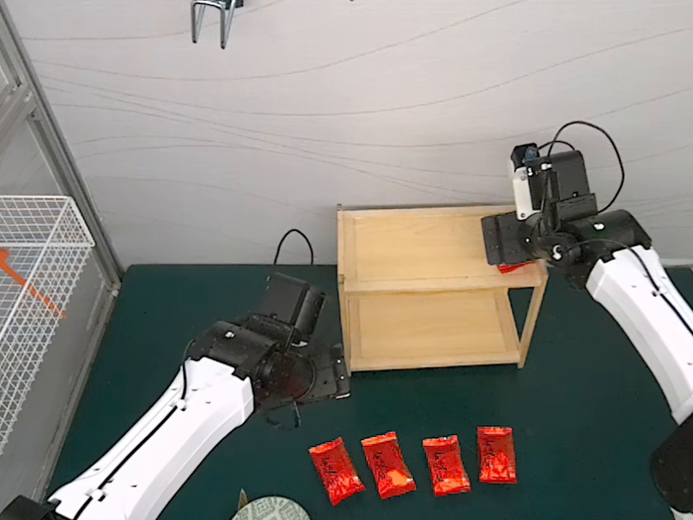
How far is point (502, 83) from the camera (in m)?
0.98
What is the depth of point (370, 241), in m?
0.99
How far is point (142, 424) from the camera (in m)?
0.51
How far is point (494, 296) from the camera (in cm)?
117.1
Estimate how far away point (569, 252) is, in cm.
65.2
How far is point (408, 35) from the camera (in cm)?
92.0
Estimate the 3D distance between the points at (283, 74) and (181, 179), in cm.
27.5
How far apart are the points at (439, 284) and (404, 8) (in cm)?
39.2
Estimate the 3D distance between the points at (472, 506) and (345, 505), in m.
0.19
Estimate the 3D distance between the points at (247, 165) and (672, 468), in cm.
82.2
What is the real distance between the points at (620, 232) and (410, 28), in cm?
47.3
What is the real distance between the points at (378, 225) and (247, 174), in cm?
26.1
